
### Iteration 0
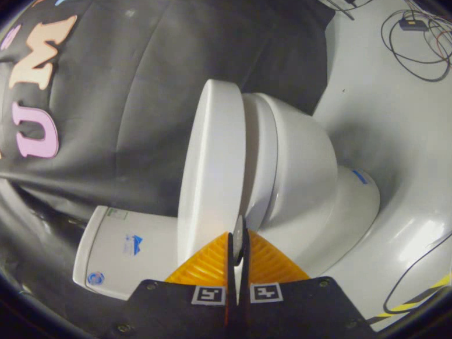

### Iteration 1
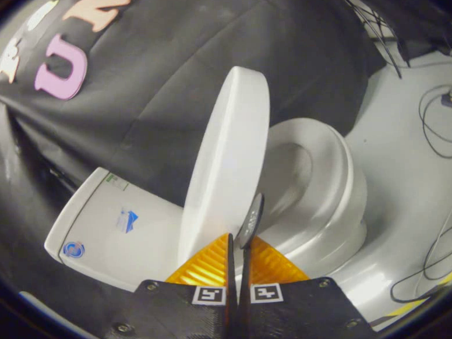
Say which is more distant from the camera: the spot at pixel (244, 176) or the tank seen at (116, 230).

tank seen at (116, 230)

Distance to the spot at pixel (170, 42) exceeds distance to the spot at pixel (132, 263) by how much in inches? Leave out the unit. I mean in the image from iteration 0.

3.0

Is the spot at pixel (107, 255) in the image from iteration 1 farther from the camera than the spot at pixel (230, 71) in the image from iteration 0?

No

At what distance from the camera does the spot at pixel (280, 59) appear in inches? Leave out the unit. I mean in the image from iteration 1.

20.4

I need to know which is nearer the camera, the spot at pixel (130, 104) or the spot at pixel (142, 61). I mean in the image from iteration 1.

spot at pixel (142, 61)

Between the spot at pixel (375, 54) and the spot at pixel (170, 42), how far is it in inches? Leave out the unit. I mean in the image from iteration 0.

28.0

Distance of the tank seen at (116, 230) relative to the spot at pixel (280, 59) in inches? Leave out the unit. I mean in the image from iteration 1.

29.5

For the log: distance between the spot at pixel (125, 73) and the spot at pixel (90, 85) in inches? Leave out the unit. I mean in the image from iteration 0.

6.3

